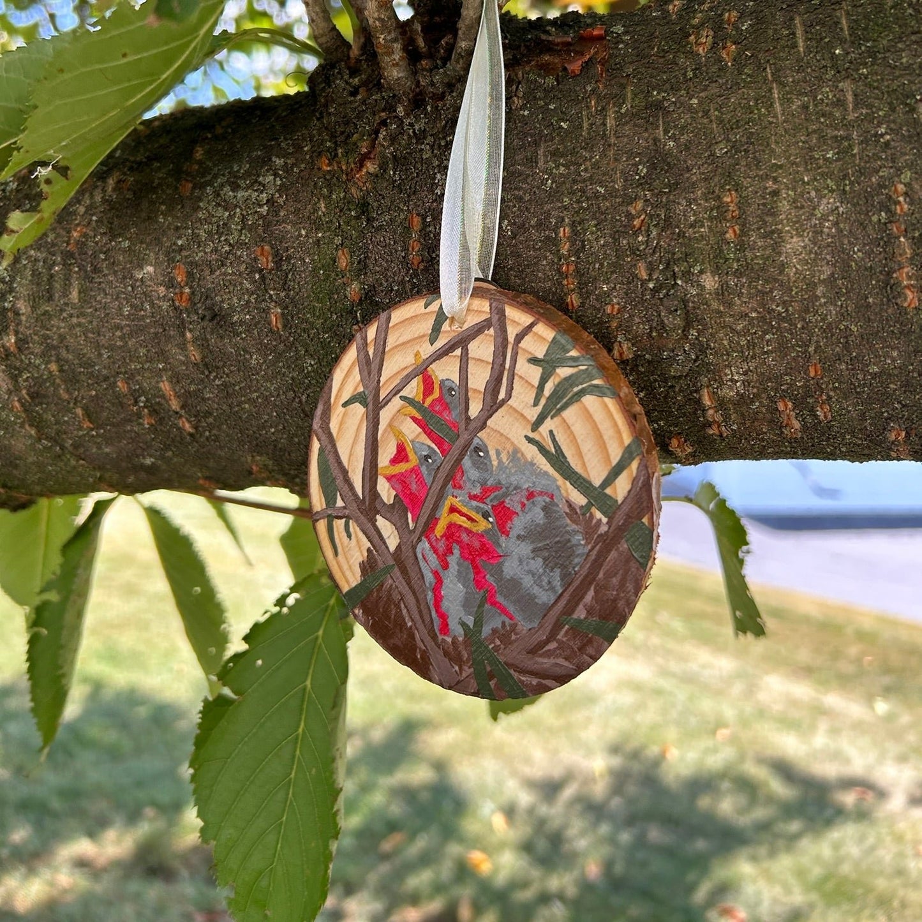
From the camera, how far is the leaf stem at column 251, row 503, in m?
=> 0.373 m.
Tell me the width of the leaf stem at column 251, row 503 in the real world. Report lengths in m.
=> 0.002 m.
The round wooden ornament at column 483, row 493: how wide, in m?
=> 0.083 m.
